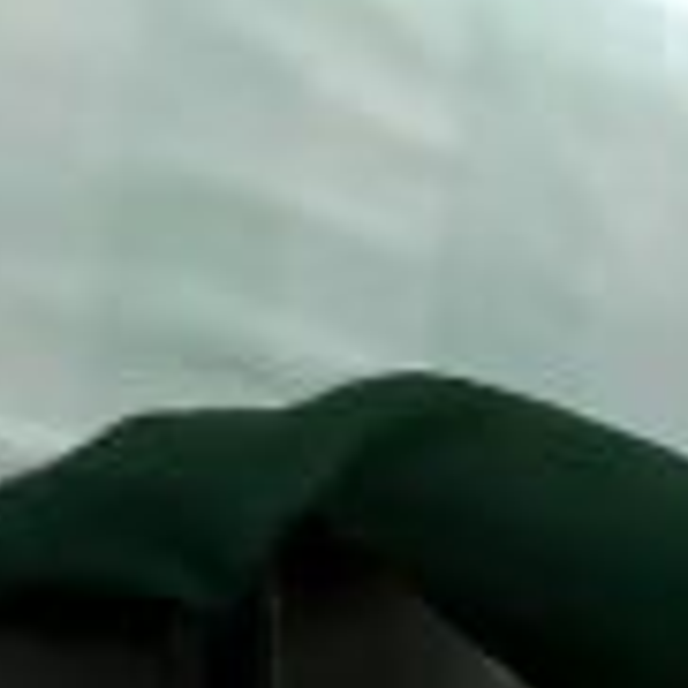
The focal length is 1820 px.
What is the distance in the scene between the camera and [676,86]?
428mm

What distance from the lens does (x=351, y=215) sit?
1.232ft

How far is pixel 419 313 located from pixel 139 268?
0.06 meters

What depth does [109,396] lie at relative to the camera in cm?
34.1

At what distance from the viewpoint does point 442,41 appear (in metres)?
0.40

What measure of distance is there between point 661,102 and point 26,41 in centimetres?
15.7

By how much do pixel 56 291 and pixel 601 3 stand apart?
155mm

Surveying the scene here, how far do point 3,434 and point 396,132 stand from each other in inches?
4.35

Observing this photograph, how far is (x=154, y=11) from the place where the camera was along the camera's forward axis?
35.9 cm

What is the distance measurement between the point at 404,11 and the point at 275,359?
0.08 m

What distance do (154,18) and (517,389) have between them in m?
0.11

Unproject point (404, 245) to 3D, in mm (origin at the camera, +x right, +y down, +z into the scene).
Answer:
(13, -21, 381)

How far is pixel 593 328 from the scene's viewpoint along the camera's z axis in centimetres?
40.5

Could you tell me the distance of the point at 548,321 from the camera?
399 mm

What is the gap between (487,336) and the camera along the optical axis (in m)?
0.39

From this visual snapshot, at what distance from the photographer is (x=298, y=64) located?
37.4 cm

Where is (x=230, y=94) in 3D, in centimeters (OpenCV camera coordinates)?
(-2.3, -5.0, 36.5)

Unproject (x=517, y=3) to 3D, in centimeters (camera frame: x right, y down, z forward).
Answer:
(3.9, -7.6, 40.7)
